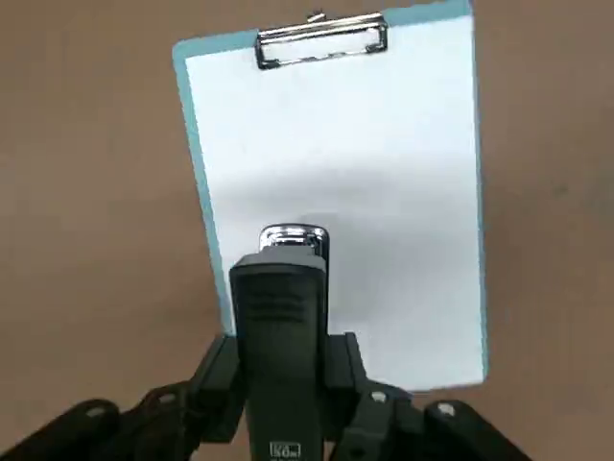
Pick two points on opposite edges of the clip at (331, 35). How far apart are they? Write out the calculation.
Actual size ~ 9.6 cm
Edge pixels: (255, 47), (386, 27)
Size in the image = sqrt((386 - 255)**2 + (47 - 27)**2) = 133 px
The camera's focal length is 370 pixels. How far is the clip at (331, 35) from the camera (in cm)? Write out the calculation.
Depth = focal length * actual size / size in the image = 370 * 9.6 / 133 = 26.7 cm
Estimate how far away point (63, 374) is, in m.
0.332
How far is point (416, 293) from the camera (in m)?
0.311
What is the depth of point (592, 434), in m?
0.340
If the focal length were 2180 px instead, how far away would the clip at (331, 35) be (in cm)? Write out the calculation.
Depth = focal length * actual size / size in the image = 2180 * 9.6 / 133 = 157.4 cm
